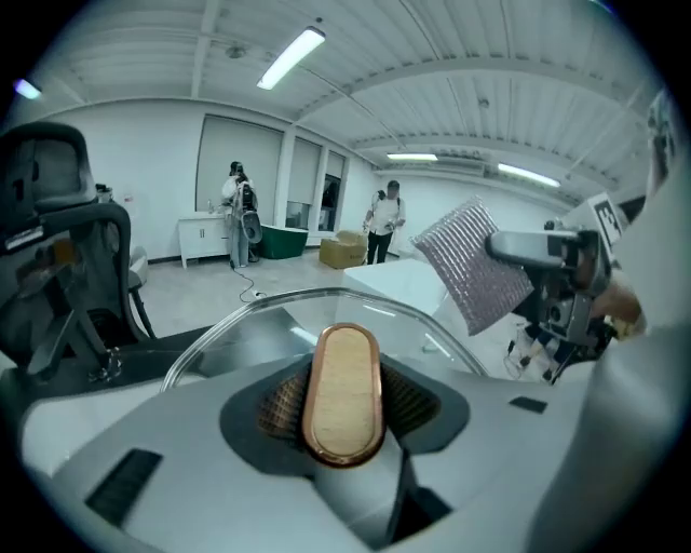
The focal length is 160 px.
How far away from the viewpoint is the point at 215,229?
2.068 m

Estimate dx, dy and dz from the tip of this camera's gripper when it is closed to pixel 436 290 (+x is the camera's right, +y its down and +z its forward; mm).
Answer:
(768, 74, 1164)

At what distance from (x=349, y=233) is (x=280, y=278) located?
1.661 m

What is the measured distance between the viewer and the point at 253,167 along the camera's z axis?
2603mm

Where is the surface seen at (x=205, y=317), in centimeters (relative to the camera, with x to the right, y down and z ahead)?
(-128.7, 38.8, 121.1)

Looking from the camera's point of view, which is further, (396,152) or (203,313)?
(396,152)

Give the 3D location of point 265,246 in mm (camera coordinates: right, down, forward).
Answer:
(-1481, -524, 2816)

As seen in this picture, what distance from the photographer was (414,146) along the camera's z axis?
2.896 m

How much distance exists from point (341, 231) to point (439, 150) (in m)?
3.031

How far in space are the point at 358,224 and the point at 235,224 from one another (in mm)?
3740

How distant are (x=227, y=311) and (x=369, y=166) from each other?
5.210 metres

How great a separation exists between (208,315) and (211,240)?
147.8 cm

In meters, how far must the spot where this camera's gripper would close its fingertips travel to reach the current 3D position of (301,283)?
2.243

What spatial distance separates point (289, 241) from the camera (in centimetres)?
302.4

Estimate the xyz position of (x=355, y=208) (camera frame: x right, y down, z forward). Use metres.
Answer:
(0.321, -2.007, 4.731)

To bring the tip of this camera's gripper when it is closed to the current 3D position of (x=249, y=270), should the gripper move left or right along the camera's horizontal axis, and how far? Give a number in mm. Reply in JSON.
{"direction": "left", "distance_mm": 1480}

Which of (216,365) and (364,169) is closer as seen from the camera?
(216,365)

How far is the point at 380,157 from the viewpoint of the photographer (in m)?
4.083

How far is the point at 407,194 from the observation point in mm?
4396

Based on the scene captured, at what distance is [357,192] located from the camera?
456.1cm

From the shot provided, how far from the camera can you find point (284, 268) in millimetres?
2632

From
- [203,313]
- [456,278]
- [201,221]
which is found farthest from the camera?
[201,221]

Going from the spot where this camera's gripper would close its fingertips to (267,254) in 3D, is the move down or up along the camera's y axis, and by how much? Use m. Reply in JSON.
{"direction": "up", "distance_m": 0.443}

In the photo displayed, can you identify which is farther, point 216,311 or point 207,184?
point 207,184

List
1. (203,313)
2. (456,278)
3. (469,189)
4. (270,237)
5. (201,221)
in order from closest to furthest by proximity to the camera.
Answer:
(456,278) < (203,313) < (201,221) < (270,237) < (469,189)

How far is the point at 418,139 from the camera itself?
2627mm

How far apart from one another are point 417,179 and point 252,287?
16.100 ft
